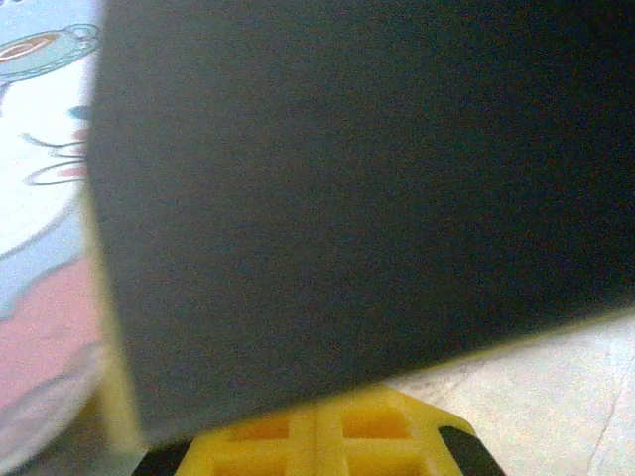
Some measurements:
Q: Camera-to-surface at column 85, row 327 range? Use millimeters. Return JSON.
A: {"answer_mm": 134}
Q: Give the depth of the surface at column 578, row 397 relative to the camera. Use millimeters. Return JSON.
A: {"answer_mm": 130}
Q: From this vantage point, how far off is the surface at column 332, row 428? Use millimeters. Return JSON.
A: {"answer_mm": 64}
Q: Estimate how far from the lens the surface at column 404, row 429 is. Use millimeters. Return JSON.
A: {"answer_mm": 66}
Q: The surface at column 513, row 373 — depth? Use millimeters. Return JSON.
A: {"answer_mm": 134}
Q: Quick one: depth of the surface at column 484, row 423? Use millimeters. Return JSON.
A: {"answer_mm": 123}
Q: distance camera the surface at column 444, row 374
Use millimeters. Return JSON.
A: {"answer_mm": 133}
